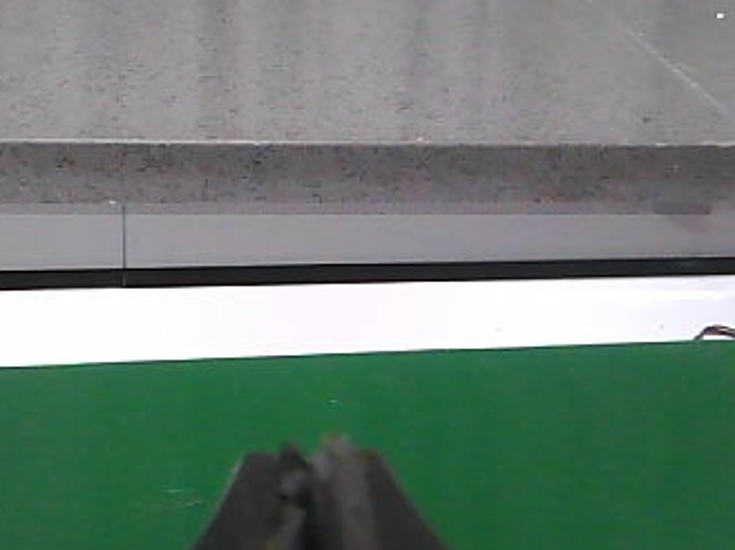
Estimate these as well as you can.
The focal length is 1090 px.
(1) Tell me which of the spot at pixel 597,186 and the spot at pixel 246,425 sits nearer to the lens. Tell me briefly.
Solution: The spot at pixel 246,425, it seems.
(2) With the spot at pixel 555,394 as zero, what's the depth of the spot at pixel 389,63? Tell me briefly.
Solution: Estimated 28 centimetres.
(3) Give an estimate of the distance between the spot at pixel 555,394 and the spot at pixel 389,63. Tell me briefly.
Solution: My estimate is 34 centimetres.
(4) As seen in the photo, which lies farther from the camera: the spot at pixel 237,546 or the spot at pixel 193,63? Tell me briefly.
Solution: The spot at pixel 193,63 is the farther one.
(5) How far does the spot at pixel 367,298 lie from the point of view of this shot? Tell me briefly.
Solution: Estimated at 66 centimetres.
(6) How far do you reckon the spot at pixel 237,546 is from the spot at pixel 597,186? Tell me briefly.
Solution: They're about 60 centimetres apart.
